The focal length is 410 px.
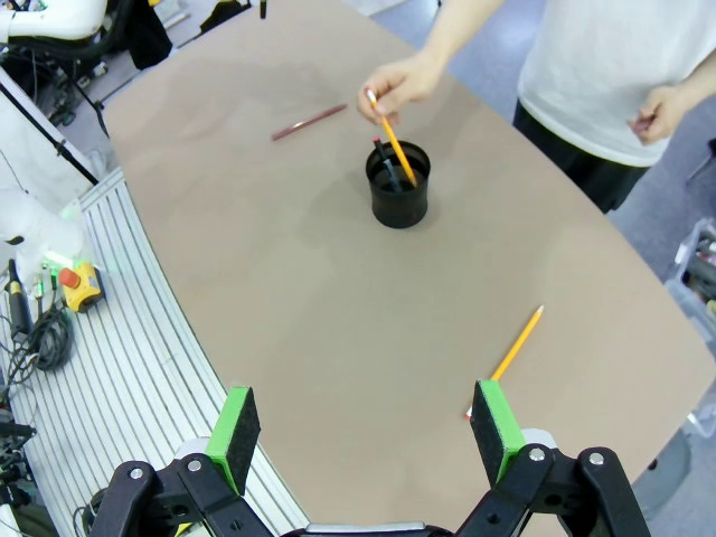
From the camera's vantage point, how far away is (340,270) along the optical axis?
0.571 meters

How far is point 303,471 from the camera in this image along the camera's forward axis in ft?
1.595

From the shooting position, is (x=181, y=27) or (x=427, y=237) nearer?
(x=427, y=237)

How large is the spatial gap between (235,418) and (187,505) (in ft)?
0.123

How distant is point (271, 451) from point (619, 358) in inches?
19.44

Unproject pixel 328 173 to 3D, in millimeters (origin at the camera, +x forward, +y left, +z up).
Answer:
(626, 47, 165)

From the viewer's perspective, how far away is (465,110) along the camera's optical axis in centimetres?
64.1

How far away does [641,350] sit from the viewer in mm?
478

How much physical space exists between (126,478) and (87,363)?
80.4 cm

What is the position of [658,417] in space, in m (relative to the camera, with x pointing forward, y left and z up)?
(0.443, -0.426, -0.197)

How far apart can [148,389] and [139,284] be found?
0.218 m

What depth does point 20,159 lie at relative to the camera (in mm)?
1256

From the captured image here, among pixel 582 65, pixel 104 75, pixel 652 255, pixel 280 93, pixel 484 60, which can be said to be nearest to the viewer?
pixel 582 65

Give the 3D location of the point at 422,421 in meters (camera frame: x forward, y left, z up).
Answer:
(0.491, -0.081, -0.180)

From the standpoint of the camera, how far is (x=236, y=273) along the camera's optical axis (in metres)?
0.588

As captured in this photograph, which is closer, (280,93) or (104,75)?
(280,93)

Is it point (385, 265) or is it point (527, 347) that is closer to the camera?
point (527, 347)

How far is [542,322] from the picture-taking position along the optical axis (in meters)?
0.512

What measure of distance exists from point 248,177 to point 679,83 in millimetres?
755

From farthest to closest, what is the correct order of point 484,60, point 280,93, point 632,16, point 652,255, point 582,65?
point 484,60 → point 652,255 → point 280,93 → point 582,65 → point 632,16

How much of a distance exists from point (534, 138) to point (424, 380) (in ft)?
2.086

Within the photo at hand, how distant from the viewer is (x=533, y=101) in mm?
750

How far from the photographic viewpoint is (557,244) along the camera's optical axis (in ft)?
1.788
